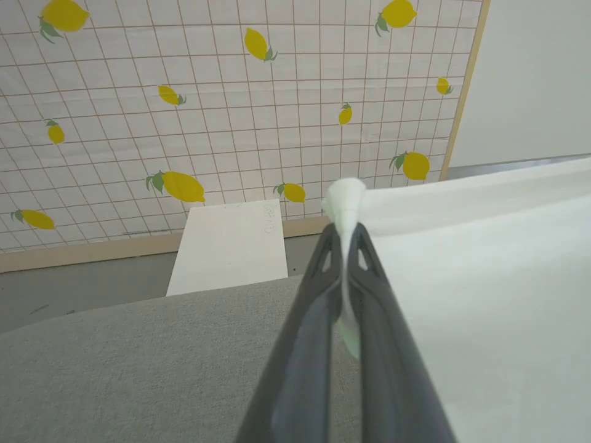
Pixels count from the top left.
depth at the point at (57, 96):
0.602 meters
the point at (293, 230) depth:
0.883 meters
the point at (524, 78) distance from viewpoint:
0.841 meters
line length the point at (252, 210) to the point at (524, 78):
0.923 meters
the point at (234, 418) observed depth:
0.214 meters
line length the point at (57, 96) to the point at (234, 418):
0.672 meters
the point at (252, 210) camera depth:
0.780 meters
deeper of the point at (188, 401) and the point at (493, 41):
the point at (493, 41)
